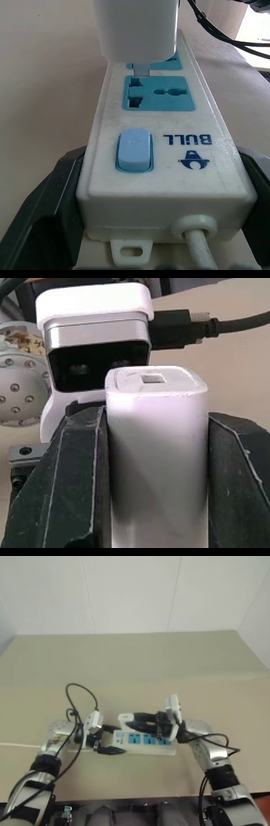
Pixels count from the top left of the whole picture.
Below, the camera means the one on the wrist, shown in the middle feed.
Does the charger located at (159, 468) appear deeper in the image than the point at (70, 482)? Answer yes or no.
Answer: yes
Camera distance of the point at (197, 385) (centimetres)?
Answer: 8.8 cm
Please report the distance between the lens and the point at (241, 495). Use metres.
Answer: 0.072 m
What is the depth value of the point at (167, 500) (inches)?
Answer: 3.6 in
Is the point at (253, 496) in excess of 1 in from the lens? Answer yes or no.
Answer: yes
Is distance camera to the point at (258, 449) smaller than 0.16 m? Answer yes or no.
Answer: yes
